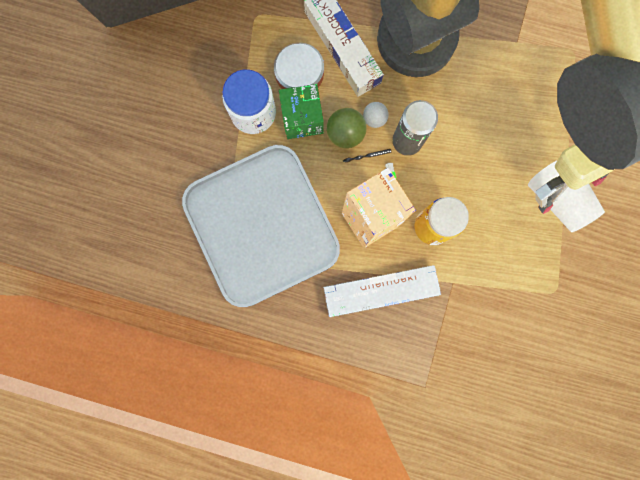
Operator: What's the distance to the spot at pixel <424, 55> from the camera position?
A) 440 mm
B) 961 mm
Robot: B
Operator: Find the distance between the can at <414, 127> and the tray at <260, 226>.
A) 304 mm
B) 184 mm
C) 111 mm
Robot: A
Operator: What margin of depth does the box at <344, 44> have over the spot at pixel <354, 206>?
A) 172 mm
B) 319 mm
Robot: A
